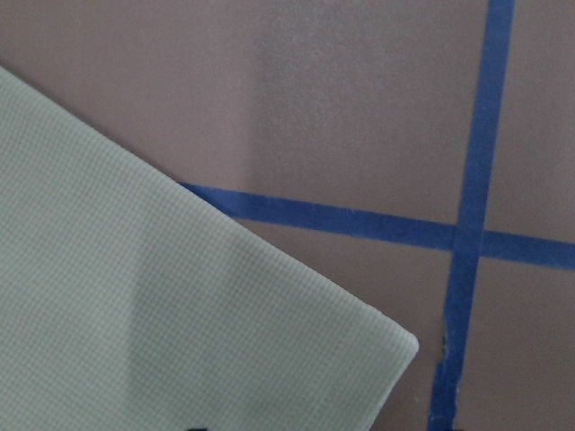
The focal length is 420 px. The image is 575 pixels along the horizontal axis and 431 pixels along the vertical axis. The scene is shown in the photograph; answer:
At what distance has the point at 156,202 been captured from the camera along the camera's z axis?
15.6 centimetres

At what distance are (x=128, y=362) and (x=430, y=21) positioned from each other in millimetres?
173

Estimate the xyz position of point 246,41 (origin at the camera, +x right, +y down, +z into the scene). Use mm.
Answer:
(-16, -66, 160)

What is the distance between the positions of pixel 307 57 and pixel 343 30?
17 mm

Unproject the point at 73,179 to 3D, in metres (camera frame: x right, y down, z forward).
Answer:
(-0.082, -0.013, 0.158)

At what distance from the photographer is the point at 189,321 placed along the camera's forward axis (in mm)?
155

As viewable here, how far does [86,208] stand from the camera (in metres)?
0.157

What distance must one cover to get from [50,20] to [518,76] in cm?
18.2

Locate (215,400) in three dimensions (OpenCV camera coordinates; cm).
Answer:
(-2.7, 6.9, 15.3)

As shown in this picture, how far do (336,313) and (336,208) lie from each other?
0.039m

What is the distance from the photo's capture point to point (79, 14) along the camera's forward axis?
161 mm

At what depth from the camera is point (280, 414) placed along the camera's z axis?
153mm

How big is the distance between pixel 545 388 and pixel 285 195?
4.74 inches

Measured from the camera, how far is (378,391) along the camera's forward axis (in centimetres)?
15.3

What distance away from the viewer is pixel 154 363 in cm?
15.4

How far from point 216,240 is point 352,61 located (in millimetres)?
86

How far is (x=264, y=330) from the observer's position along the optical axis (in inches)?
6.10

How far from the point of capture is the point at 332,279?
0.510ft
